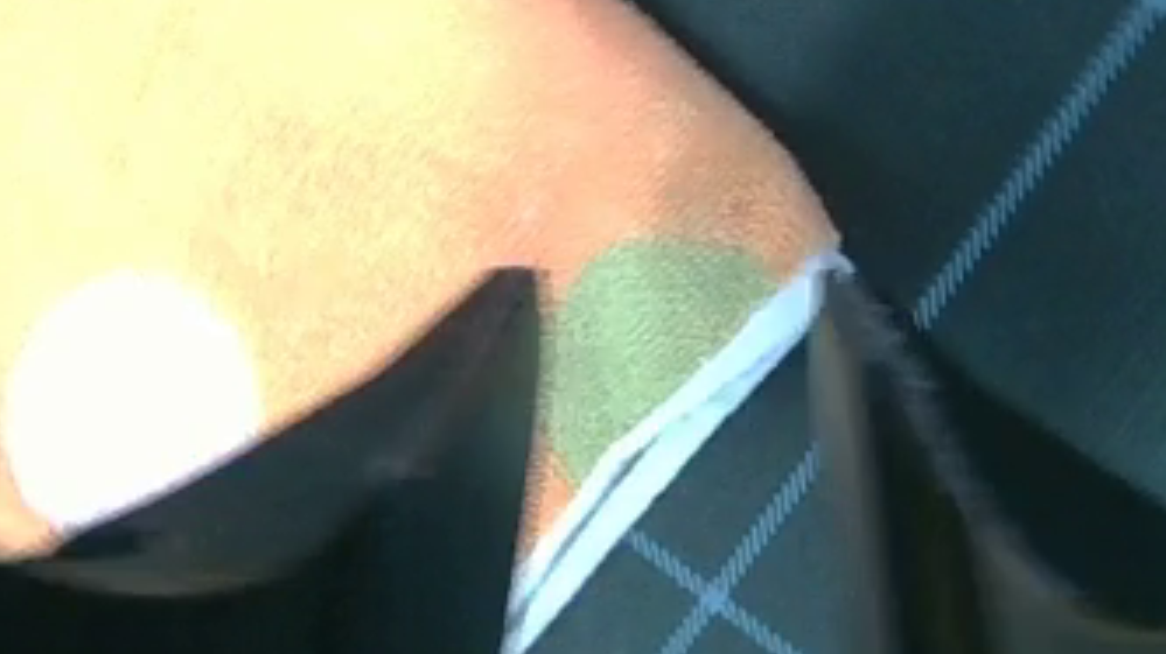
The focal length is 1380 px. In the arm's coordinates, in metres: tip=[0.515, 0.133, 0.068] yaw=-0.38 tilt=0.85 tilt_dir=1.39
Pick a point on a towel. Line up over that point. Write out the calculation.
Towel: pixel (68, 71)
Where the gripper would land: (736, 264)
Offset right in the picture ≈ -0.109 m
Offset up in the picture ≈ 0.025 m
Picture right, in the arm's axes = (cos(yaw), sin(yaw)) = (cos(-0.38), sin(-0.38)) = (0.929, -0.371)
Picture up, in the arm's axes = (-sin(yaw), cos(yaw)) = (0.371, 0.929)
Move = offset right · picture right + offset up · picture up = -0.109 · (0.929, -0.371) + 0.025 · (0.371, 0.929) = (-0.092, 0.064) m
Target = tip + move = (0.515, 0.133) + (-0.092, 0.064) = (0.423, 0.197) m
Distance to move = √((-0.092)² + 0.064²) = 0.112 m
Lined up before the move (within 0.02 m)? 0.112 ≥ 0.02, so no
